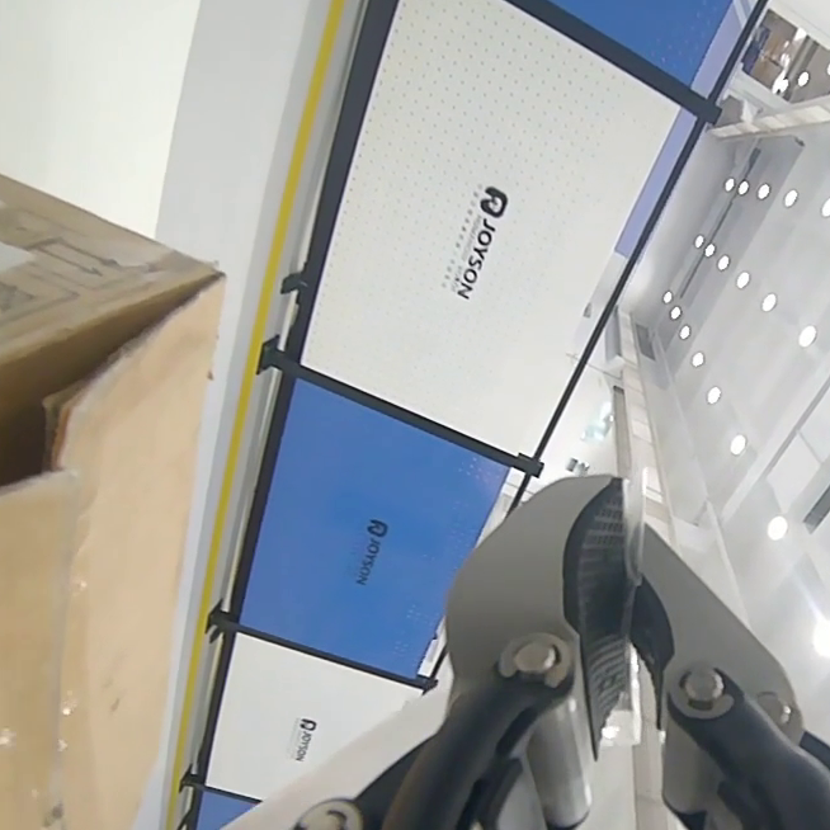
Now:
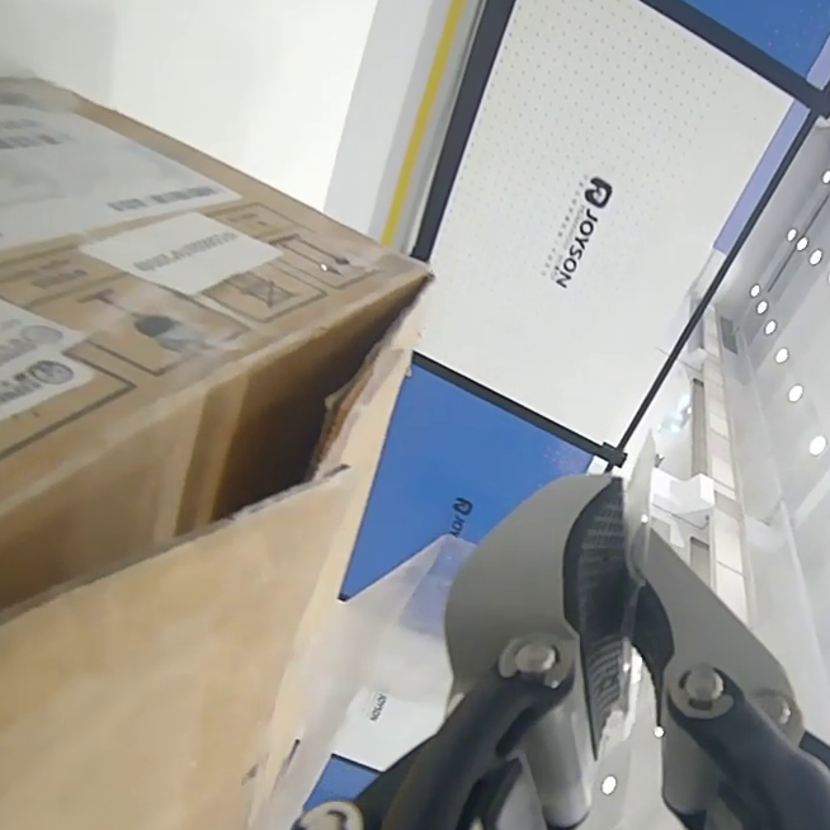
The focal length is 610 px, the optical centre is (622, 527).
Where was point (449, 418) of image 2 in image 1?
[354, 436]
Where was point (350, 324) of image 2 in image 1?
[106, 325]
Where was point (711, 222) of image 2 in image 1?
[610, 229]
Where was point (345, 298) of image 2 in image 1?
[100, 299]
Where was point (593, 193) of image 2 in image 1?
[489, 203]
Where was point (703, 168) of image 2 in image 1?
[597, 176]
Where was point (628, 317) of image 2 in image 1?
[535, 327]
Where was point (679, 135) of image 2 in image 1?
[571, 144]
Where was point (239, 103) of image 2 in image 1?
[41, 114]
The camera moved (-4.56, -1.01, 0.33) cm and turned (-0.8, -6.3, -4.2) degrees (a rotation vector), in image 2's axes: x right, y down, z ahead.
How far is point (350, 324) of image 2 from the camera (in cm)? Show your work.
In image 1: (106, 325)
Lens distortion: too large to triangulate
Estimated depth ≈ 18.9 cm
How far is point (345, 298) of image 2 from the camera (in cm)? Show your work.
In image 1: (100, 299)
Lens distortion: too large to triangulate
Estimated depth ≈ 18.9 cm
